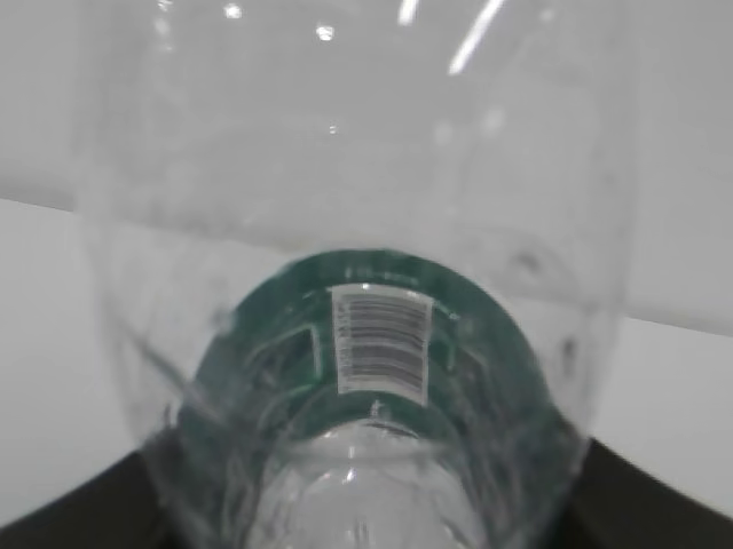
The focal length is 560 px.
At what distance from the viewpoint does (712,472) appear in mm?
265

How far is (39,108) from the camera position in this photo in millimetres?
394

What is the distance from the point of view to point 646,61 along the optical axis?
1.040ft

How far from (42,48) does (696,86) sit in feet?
1.321

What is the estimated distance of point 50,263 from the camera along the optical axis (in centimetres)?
35.6

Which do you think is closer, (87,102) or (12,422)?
(12,422)

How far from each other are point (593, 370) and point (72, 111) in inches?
14.92

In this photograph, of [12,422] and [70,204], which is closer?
[12,422]

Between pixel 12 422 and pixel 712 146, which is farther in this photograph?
pixel 712 146

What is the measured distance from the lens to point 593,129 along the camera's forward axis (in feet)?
1.157

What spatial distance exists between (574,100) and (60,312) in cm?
32.8

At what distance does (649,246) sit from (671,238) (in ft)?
0.044

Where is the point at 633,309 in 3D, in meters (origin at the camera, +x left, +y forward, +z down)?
(-0.186, 0.396, 0.039)

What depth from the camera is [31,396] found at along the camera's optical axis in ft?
0.869

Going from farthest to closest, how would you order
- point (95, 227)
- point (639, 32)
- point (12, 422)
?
1. point (95, 227)
2. point (639, 32)
3. point (12, 422)

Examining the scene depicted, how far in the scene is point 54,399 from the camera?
0.265 metres

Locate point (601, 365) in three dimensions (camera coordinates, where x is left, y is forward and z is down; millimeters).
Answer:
(-136, 330, 65)

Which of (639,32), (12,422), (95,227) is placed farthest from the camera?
(95,227)

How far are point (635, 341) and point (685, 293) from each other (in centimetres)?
7.1

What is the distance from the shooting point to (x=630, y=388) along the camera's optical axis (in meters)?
0.310

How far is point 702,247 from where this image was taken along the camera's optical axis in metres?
0.367

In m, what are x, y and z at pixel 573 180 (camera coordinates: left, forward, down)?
(-0.132, 0.365, -0.048)

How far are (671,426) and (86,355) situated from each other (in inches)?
11.88
